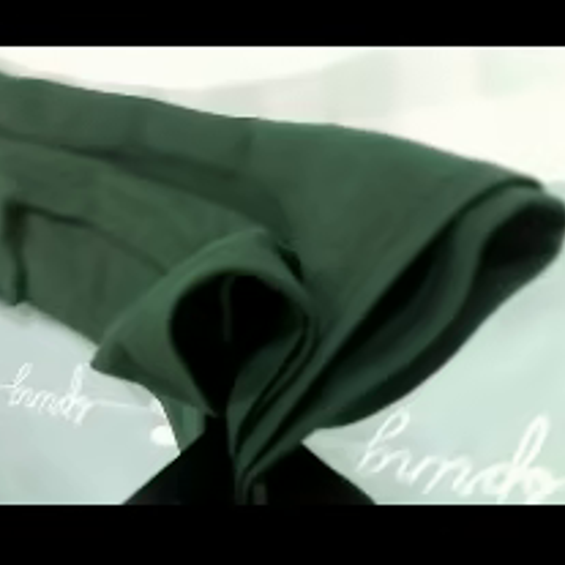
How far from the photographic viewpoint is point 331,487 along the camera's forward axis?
0.14 m

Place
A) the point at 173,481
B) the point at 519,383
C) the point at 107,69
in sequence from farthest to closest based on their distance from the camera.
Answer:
1. the point at 107,69
2. the point at 519,383
3. the point at 173,481

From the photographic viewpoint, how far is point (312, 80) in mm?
344

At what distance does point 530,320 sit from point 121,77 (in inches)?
11.75

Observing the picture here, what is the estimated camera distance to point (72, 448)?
466 millimetres

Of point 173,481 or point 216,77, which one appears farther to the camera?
point 216,77

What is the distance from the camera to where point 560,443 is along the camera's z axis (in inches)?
11.46

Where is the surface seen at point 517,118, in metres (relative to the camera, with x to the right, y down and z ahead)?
(0.104, -0.073, 0.293)

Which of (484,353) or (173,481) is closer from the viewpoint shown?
(173,481)

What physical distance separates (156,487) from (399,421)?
0.22 metres

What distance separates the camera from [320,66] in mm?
341

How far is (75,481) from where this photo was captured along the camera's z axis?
0.46m

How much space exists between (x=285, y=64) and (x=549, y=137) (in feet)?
0.47

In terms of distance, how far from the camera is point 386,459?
0.33 meters

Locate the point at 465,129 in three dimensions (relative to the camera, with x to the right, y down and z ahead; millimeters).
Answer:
(85, -72, 304)

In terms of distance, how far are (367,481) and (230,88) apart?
9.35 inches

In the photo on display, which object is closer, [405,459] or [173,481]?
[173,481]

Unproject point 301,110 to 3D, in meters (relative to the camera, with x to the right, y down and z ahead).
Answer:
(0.010, -0.094, 0.350)

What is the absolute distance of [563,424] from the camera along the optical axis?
0.954 ft

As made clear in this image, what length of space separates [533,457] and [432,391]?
5.3 centimetres

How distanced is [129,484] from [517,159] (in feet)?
1.06

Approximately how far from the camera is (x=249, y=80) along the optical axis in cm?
36.5

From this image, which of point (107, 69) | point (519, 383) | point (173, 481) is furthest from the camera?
point (107, 69)
